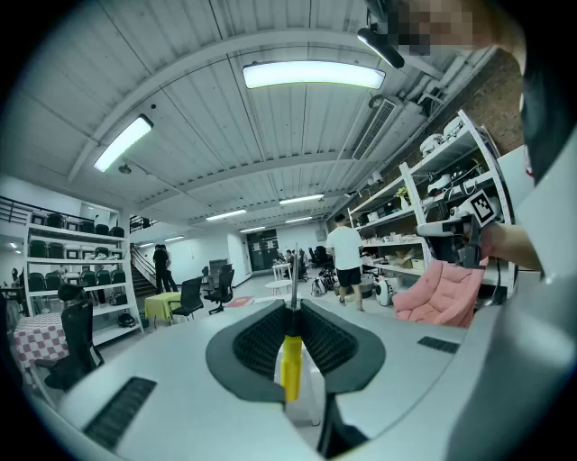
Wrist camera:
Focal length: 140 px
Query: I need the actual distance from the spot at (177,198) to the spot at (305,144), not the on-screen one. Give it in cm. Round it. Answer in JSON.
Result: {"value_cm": 333}
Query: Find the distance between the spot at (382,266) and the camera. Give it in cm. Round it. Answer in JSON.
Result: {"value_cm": 226}
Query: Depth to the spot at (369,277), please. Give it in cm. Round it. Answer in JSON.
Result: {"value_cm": 243}
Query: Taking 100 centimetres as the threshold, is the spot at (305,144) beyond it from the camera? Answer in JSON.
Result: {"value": true}
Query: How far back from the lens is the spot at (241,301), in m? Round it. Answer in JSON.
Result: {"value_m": 1.13}
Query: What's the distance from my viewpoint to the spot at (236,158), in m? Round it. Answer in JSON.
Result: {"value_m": 2.19}
